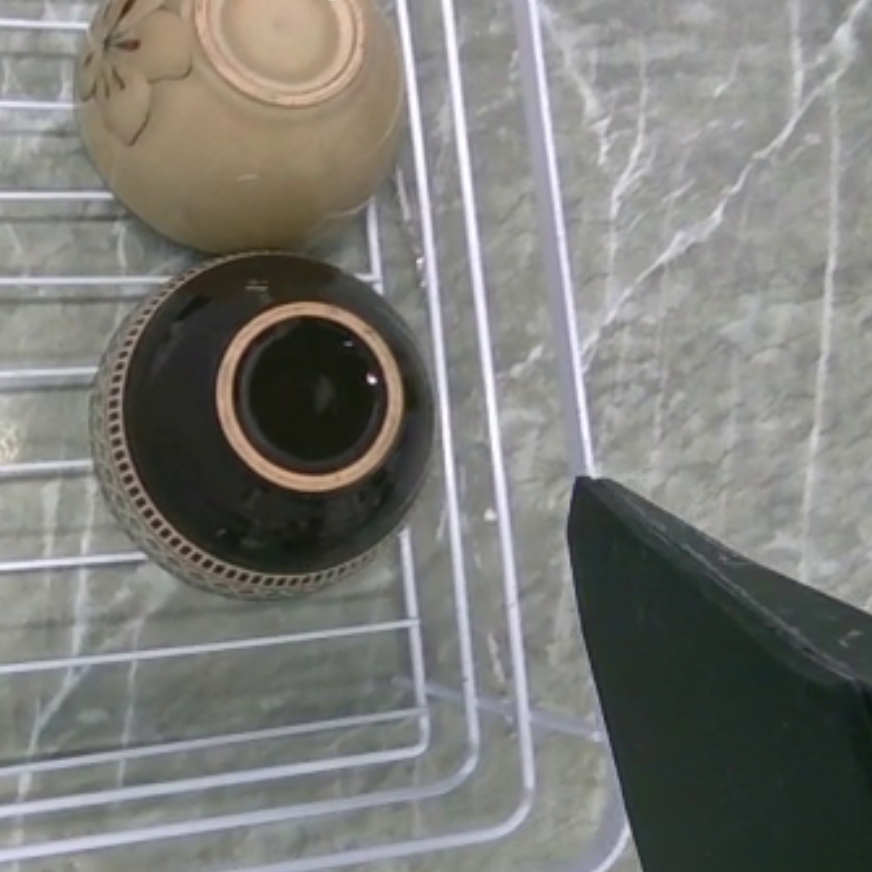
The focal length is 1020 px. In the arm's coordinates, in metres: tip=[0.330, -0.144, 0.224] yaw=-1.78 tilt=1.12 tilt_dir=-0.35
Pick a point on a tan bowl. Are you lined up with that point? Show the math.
Tan bowl: at (243, 95)
Where the gripper would land if lowered vertically: (145, 545)
Gap right in the image ≈ 0.016 m
Gap up in the image ≈ 0.127 m
Image right, in the arm's axes = (cos(yaw), sin(yaw)) = (cos(-1.78), sin(-1.78)) = (-0.208, -0.978)
Image up, in the arm's axes = (-sin(yaw), cos(yaw)) = (0.978, -0.208)
Move = gap right × image right + gap up × image up = 0.016 × (-0.208, -0.978) + 0.127 × (0.978, -0.208) = (0.121, -0.042) m
Target = tip + move = (0.330, -0.144) + (0.121, -0.042) = (0.451, -0.186) m
Length of the move = √(0.121² + (-0.042)²) = 0.128 m
Lined up (within 0.02 m)? 0.128 ≥ 0.02, so no
